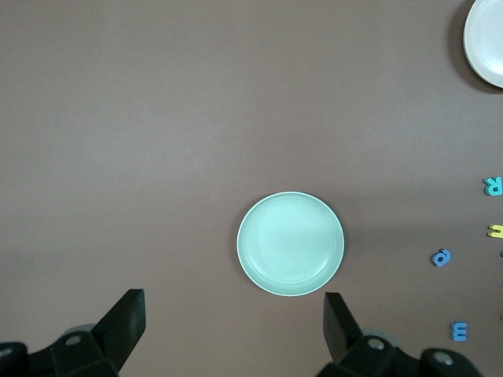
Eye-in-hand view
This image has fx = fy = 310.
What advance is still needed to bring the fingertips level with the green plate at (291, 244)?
I'd say 16.5 in.
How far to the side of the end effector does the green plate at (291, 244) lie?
3.2 in right or so.
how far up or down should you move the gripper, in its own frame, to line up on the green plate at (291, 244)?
Go 3.0 in down.
